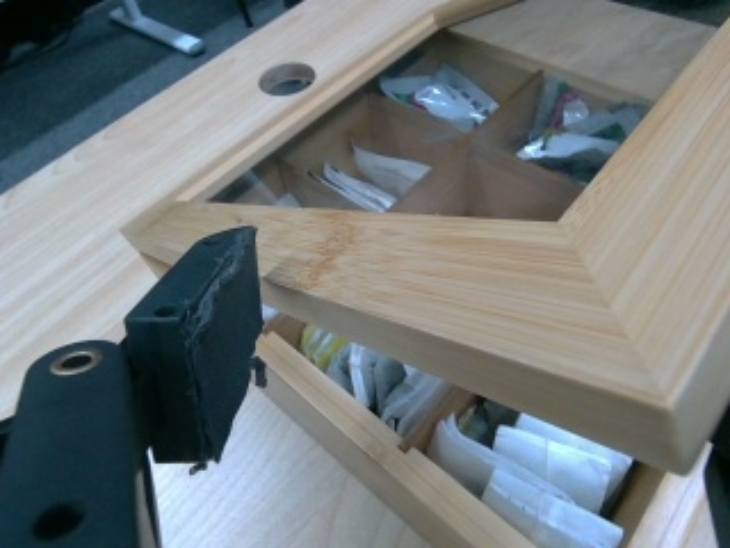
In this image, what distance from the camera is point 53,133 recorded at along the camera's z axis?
1542 millimetres

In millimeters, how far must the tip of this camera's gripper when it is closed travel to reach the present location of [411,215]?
17

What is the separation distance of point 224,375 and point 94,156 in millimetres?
376

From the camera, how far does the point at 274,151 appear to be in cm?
25.7

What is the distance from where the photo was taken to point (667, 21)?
423 mm

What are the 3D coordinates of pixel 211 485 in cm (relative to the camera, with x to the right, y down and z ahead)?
(-7.3, 10.0, 23.6)

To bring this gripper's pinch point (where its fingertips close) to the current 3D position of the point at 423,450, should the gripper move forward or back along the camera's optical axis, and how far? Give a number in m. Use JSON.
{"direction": "forward", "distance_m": 0.060}

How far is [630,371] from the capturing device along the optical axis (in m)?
0.06

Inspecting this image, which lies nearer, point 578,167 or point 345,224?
point 345,224

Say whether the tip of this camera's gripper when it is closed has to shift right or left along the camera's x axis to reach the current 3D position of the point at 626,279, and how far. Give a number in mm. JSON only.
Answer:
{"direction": "right", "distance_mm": 34}

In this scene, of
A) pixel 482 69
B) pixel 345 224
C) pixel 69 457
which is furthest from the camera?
pixel 482 69

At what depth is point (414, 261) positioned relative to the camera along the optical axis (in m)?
0.10

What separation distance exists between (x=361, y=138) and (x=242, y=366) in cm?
21.5

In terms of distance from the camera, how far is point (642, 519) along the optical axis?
14.3cm

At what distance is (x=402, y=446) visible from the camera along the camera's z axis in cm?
16.2

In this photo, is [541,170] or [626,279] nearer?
[626,279]

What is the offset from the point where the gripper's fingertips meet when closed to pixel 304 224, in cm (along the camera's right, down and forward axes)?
(-2.5, -1.1, 4.5)

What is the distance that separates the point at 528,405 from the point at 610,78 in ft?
1.29

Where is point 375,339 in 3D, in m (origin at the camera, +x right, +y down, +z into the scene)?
(0.002, 0.013, 0.103)

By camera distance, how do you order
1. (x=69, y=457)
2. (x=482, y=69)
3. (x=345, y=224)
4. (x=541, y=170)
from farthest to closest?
1. (x=482, y=69)
2. (x=541, y=170)
3. (x=345, y=224)
4. (x=69, y=457)

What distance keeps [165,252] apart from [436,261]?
5.10 inches

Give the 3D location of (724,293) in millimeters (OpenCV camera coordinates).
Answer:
(50, 3, 67)

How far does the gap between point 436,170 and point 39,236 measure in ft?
0.93

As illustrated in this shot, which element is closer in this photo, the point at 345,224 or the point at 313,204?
the point at 345,224

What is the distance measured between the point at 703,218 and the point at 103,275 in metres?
0.33

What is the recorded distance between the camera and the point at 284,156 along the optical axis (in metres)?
0.26

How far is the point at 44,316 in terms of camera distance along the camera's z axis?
0.30m
